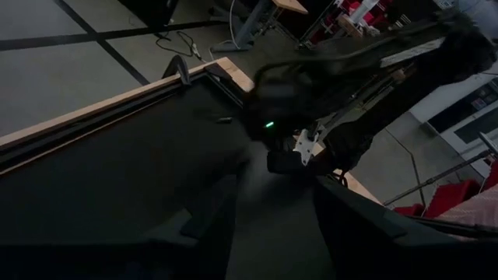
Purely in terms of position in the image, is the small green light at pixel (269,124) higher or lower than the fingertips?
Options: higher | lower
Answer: higher
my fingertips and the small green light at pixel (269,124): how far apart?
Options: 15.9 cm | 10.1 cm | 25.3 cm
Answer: 25.3 cm
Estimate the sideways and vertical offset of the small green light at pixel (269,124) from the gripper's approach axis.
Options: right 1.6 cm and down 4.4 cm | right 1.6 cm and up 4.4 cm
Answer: right 1.6 cm and down 4.4 cm
